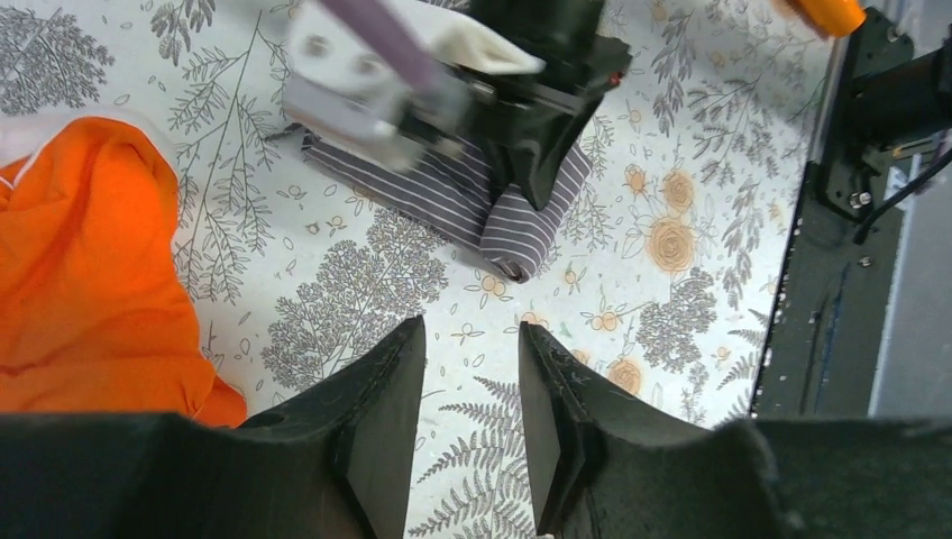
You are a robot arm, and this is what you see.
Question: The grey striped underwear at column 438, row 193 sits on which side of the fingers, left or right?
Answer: left

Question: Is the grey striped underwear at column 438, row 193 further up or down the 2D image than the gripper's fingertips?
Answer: up

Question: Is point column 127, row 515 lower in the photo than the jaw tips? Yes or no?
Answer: yes

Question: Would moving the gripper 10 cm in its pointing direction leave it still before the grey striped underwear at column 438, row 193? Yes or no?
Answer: yes

